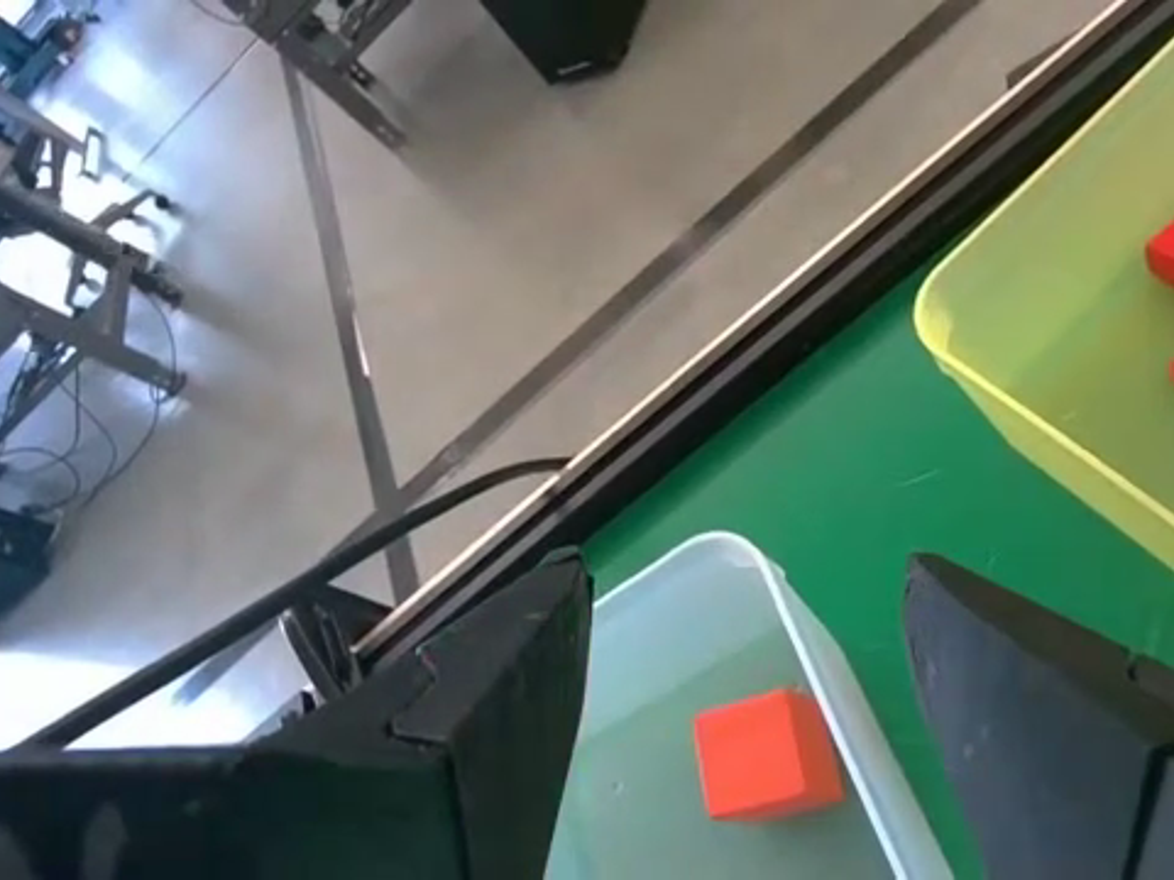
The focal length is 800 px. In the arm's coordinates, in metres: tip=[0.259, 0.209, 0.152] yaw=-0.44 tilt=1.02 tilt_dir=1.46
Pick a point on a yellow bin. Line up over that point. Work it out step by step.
Yellow bin: at (1062, 453)
Where the gripper would land: (966, 780)
Offset right in the picture ≈ 0.046 m
Offset up in the picture ≈ 0.059 m
Picture right, in the arm's axes = (cos(yaw), sin(yaw)) = (cos(-0.44), sin(-0.44)) = (0.905, -0.426)
Picture up, in the arm's axes = (-sin(yaw), cos(yaw)) = (0.426, 0.905)
Move = offset right × picture right + offset up × picture up = 0.046 × (0.905, -0.426) + 0.059 × (0.426, 0.905) = (0.067, 0.034) m
Target = tip + move = (0.259, 0.209) + (0.067, 0.034) = (0.326, 0.243) m
Distance to move = √(0.067² + 0.034²) = 0.075 m
Lined up before moving (within 0.02 m)? 0.075 ≥ 0.02, so no
